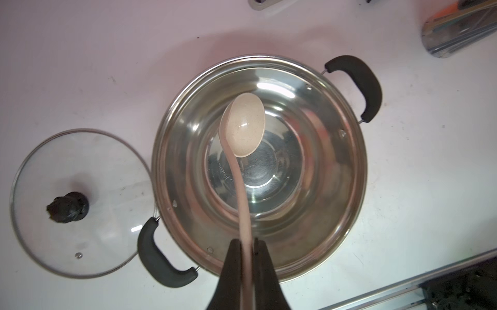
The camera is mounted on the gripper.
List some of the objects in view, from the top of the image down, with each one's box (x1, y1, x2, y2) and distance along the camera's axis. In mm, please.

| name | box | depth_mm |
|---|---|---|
| stainless steel pot | [138, 55, 382, 287] | 326 |
| glass pot lid | [10, 129, 155, 278] | 286 |

